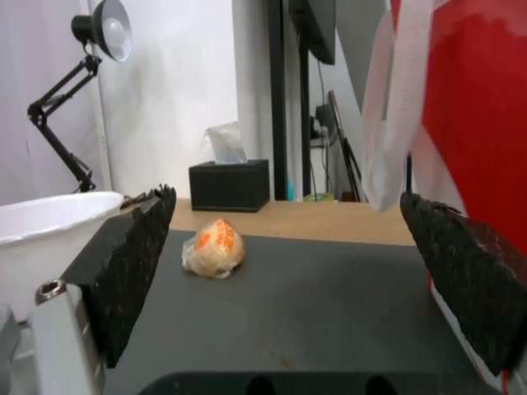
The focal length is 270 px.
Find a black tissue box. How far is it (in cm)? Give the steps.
Position in the image: (236, 187)
Opposite edges: (190, 188), (269, 185)
Span in pixels = √((269 - 190)² + (188 - 185)²) = 79 px
Real span ≈ 22.4 cm
Distance from the camera = focal length · real span / span in pixels = 270 · 22.4 / 79 = 76.6 cm
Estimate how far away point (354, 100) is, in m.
2.710
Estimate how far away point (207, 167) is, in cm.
74.2
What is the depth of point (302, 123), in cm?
138.2
